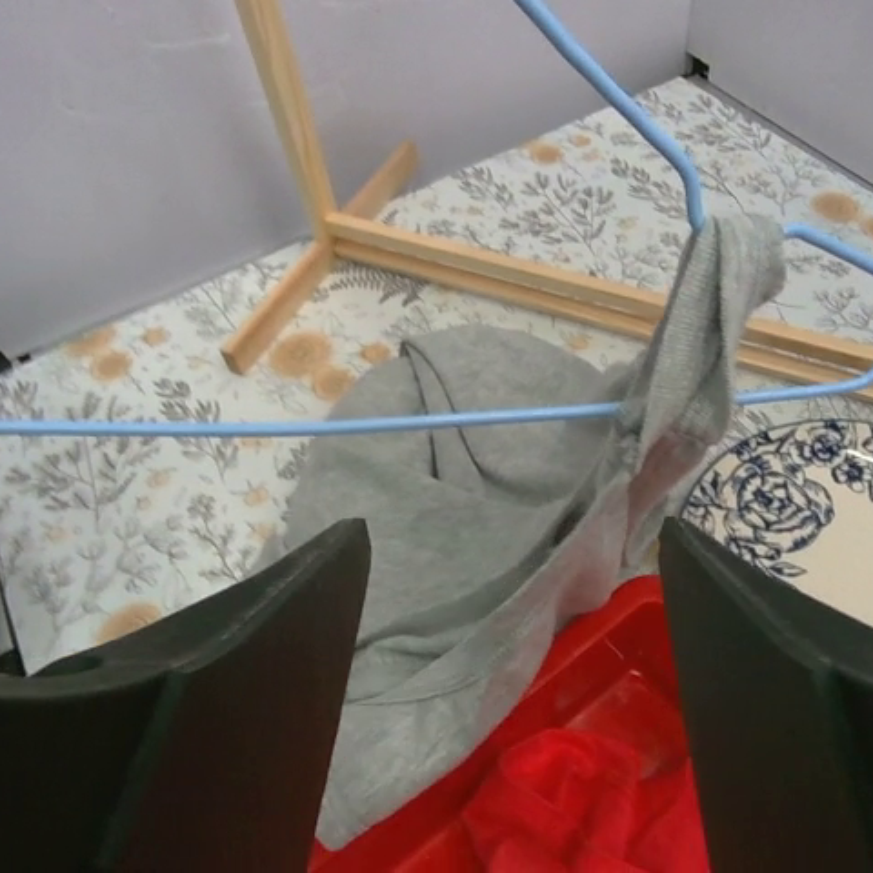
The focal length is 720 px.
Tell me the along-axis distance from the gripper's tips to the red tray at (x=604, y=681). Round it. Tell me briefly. 6 centimetres from the fingertips.
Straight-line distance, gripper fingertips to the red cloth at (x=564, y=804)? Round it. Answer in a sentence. The gap is 23 centimetres.
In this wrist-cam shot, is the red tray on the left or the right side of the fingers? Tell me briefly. Right, I think.
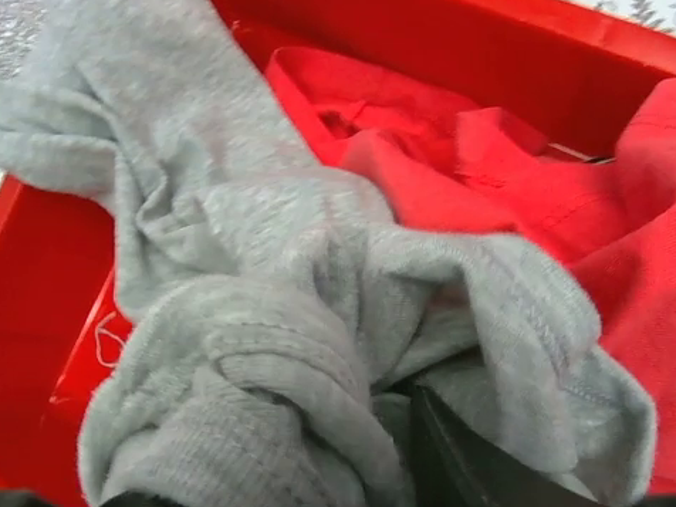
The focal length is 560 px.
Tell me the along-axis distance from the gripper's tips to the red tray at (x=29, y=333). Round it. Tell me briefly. 11 centimetres from the fingertips.
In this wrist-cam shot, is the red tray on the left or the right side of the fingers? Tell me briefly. Left, I think.
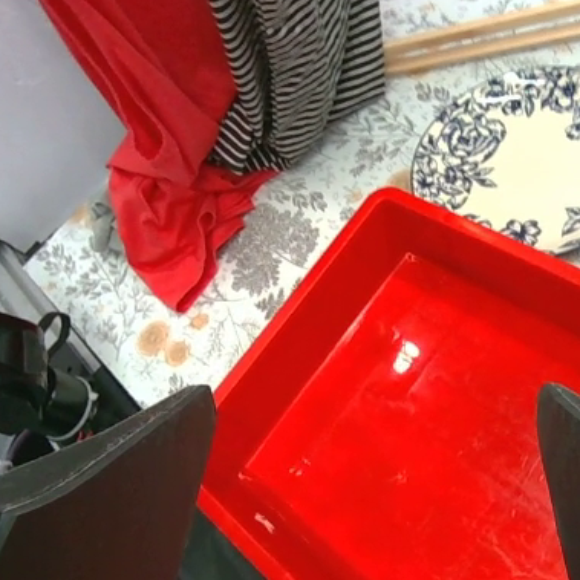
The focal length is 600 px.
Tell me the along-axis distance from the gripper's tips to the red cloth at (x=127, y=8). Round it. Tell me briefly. 39 centimetres from the fingertips.
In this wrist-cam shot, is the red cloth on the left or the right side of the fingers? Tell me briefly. Left, I think.
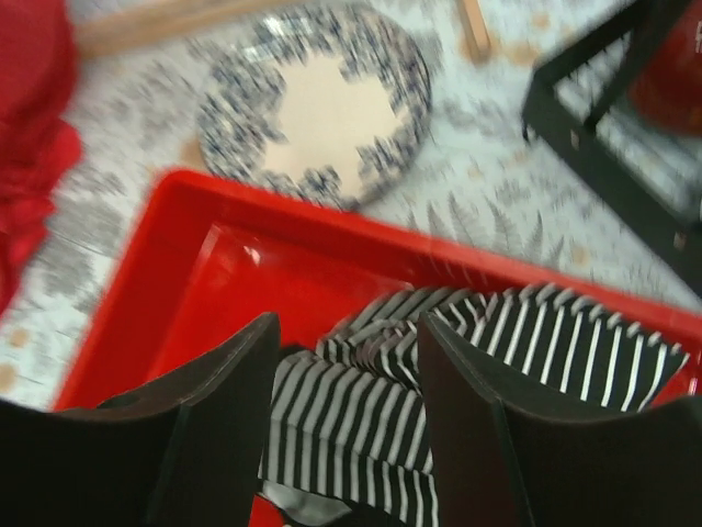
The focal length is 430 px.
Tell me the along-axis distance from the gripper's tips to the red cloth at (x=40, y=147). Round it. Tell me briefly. 29 centimetres from the fingertips.
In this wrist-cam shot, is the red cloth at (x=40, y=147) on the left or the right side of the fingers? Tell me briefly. Left, I think.
